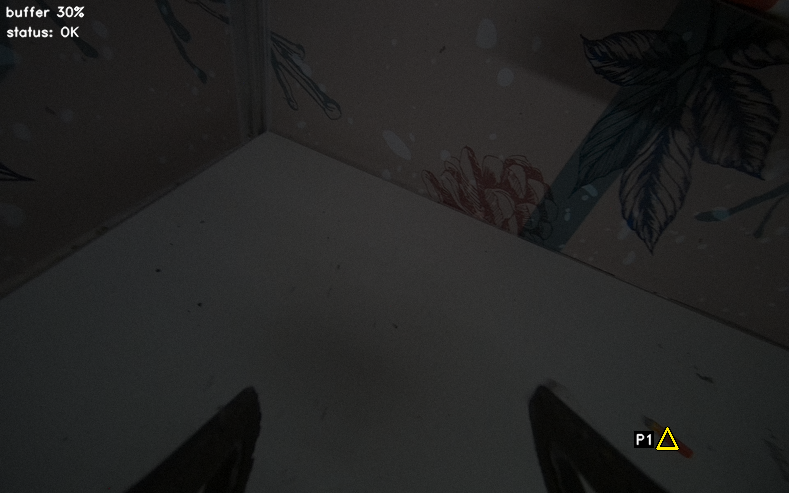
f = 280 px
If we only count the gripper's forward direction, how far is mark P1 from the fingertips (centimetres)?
12.2 centimeters
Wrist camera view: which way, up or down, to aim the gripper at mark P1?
down
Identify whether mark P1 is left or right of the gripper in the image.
right
